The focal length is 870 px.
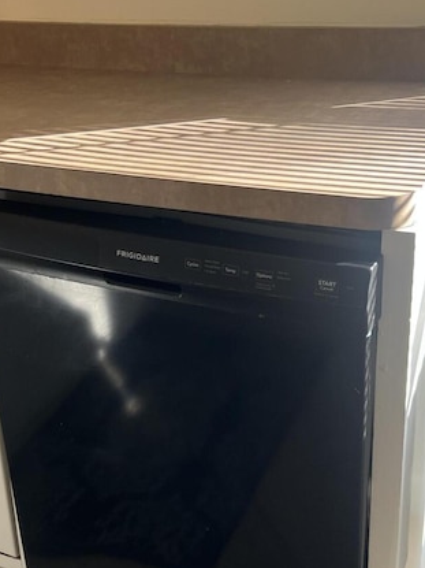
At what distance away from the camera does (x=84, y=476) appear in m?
1.44

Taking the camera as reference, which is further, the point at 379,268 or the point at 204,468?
the point at 204,468

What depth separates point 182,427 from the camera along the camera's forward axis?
1.29 m

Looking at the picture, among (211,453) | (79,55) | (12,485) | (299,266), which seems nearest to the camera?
(299,266)

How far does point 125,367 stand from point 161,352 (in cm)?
8

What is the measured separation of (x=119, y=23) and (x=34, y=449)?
0.90 meters

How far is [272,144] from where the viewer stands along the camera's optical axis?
1268 millimetres

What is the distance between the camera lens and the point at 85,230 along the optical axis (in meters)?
1.23

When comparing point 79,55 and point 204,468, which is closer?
point 204,468

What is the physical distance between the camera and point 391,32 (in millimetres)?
1569

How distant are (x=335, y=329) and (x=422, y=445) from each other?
369 millimetres

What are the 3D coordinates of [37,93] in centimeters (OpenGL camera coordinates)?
(-34, 37, -169)

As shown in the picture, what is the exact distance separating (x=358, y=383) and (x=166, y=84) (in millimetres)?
825

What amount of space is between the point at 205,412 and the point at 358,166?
0.41 metres

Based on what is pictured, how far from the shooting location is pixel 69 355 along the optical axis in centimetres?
135

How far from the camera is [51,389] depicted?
1.40 meters

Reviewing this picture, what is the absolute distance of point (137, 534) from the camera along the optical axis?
4.72ft

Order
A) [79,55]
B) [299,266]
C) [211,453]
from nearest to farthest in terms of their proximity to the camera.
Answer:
1. [299,266]
2. [211,453]
3. [79,55]

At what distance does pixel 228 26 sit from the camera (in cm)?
171

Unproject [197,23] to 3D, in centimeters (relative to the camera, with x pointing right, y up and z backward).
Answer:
(-3, 52, -175)

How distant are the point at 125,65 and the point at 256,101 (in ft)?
1.42

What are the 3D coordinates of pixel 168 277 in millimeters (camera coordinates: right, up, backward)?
(-59, 9, -1174)

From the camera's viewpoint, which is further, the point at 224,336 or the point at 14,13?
the point at 14,13
